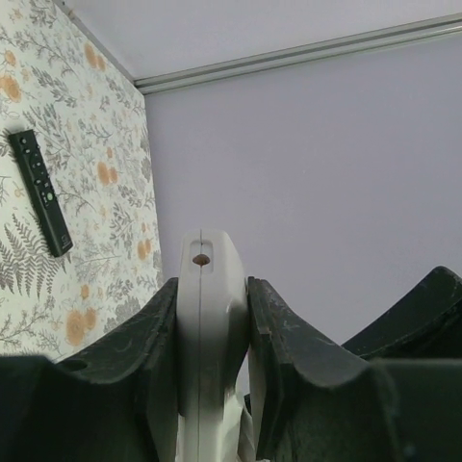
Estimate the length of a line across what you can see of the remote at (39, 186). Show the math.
Physical span ≈ 15.0 cm
Endpoints: (19, 132), (64, 253)
Span in the image = √((64 − 19)² + (253 − 132)²) = 129 px
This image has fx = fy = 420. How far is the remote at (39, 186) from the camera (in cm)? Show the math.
Distance = focal length × physical span ÷ span in the image = 420 × 15.0 ÷ 129 = 48.8 cm
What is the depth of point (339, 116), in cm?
88.6
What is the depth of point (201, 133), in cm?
94.1
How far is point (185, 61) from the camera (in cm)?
89.1
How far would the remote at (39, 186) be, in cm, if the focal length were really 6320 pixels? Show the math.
Distance = focal length × physical span ÷ span in the image = 6320 × 15.0 ÷ 129 = 734.9 cm
